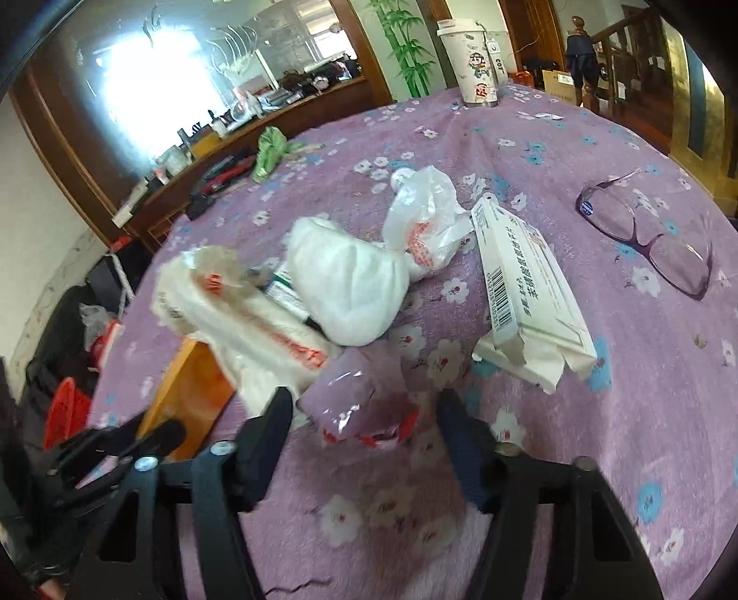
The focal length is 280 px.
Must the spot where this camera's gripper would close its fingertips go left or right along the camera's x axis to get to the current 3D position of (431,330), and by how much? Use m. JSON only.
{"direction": "right", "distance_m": 0.039}

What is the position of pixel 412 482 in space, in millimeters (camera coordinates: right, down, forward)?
(23, 78, 117)

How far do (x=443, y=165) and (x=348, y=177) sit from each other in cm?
12.3

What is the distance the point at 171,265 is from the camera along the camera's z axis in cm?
12.8

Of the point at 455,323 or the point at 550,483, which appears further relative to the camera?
the point at 455,323

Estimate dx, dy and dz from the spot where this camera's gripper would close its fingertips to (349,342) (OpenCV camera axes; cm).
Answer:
(-0.8, -2.5, 0.0)

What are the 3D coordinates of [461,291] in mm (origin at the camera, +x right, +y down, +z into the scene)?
(62, -17, 172)

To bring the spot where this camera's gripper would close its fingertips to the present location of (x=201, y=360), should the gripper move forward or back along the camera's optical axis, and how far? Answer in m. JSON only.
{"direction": "forward", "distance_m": 0.032}

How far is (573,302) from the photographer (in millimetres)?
116

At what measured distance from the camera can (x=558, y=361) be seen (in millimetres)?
112

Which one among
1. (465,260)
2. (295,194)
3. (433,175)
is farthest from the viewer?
(295,194)

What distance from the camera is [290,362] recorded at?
13.3 cm

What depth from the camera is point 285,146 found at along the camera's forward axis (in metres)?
0.505

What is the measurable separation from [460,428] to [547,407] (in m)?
0.061

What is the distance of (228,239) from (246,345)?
0.291m

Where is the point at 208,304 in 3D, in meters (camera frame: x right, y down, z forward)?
(-0.073, -0.007, 0.119)

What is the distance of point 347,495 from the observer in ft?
0.406

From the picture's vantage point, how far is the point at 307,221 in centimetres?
13.2

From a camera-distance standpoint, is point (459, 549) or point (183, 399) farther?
point (183, 399)

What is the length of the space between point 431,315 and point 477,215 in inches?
2.74

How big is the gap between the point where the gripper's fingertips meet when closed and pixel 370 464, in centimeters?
3.8

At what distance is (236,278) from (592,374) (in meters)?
0.197

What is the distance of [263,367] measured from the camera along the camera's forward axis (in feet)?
0.449

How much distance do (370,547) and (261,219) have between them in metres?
0.370

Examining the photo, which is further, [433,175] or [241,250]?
[241,250]

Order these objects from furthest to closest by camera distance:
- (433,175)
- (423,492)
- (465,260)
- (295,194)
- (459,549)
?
1. (295,194)
2. (465,260)
3. (433,175)
4. (423,492)
5. (459,549)

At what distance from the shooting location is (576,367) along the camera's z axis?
0.105 meters
